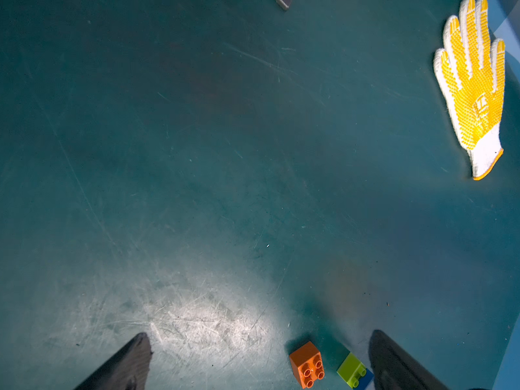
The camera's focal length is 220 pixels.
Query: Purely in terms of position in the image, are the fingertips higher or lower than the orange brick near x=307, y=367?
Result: higher
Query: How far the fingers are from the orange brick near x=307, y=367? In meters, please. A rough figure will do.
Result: 0.20
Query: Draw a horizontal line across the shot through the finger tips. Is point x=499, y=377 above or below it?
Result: below
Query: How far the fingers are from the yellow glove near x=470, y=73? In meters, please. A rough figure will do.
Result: 0.40
